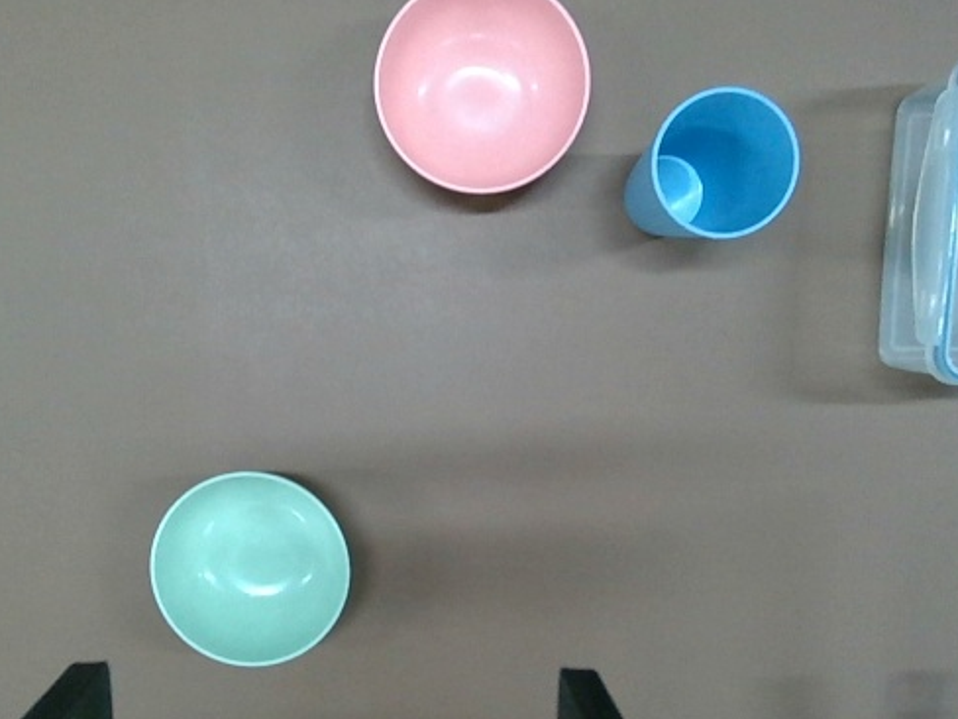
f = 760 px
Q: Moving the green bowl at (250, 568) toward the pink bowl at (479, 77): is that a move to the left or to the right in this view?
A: Right
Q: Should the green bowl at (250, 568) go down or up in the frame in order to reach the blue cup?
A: Up
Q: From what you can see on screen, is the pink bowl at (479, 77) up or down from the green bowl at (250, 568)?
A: Up
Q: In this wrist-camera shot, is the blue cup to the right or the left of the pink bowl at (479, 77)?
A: Right
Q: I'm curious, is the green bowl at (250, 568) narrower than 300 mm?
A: Yes
